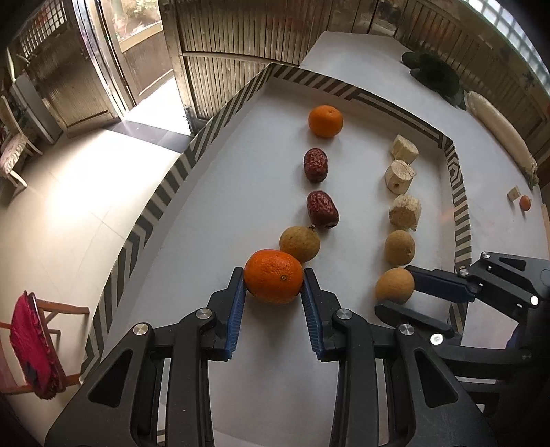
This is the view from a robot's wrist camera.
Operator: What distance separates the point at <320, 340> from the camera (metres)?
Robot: 0.070
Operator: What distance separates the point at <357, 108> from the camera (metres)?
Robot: 0.191
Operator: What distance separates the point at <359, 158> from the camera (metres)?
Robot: 0.177
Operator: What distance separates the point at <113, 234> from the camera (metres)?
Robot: 0.921
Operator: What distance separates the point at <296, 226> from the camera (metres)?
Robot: 0.128
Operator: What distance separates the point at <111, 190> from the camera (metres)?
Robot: 1.018
